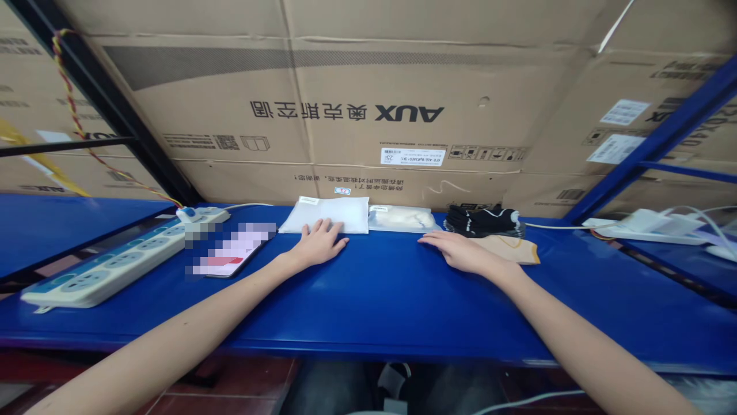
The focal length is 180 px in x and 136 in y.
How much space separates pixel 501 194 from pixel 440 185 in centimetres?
18.7

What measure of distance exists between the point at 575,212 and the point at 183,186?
1133 millimetres

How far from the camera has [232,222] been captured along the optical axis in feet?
1.634

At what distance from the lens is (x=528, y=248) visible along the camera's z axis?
1.239 ft

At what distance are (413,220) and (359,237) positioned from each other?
0.151 m

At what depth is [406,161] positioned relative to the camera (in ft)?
1.434

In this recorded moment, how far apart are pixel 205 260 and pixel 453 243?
1.445ft

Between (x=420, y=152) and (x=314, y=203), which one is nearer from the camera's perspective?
(x=420, y=152)

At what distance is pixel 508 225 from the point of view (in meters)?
0.453

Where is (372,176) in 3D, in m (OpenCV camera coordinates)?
(-0.005, -0.105, 0.477)

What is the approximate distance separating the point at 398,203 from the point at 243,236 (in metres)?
0.454

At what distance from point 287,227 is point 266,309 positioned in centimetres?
22.6

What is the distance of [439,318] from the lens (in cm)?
28.6

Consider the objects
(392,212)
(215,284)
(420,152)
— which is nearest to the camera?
(215,284)

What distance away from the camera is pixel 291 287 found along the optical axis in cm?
29.0

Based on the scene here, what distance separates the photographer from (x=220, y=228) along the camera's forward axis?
0.473 m

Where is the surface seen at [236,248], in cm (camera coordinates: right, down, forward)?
(-37.3, 14.6, 49.8)

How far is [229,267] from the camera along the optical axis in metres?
0.331

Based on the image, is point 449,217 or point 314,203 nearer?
point 449,217

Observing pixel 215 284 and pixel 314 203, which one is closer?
pixel 215 284

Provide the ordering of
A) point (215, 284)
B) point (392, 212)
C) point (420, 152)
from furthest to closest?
point (392, 212) > point (420, 152) > point (215, 284)

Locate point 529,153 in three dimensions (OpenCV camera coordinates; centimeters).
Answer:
(36.7, -16.8, 43.7)

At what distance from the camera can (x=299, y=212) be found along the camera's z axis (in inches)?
19.06
